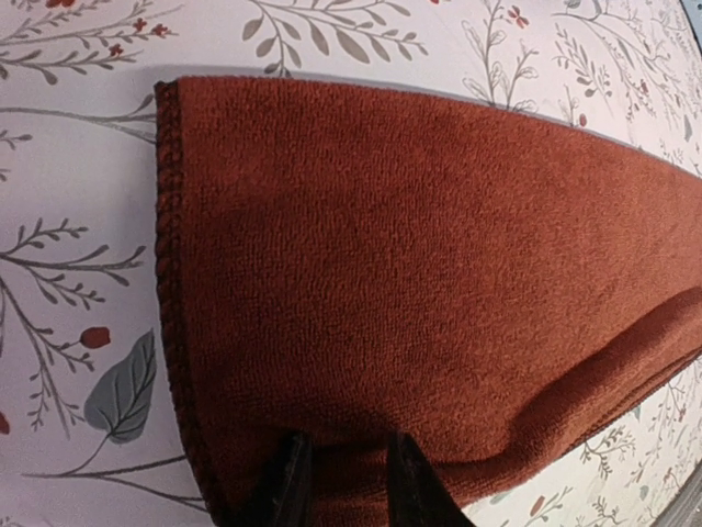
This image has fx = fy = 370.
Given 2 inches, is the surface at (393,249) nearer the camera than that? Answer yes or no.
no
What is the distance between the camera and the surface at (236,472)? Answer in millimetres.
Maybe 84 millimetres.
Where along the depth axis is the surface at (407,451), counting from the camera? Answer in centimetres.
Close to 8.0 centimetres.
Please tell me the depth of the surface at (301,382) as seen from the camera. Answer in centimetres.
About 9.1 centimetres from the camera.
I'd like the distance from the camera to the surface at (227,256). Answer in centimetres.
It's about 8.6 centimetres away.
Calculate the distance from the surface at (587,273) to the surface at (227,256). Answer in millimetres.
Approximately 139 millimetres.
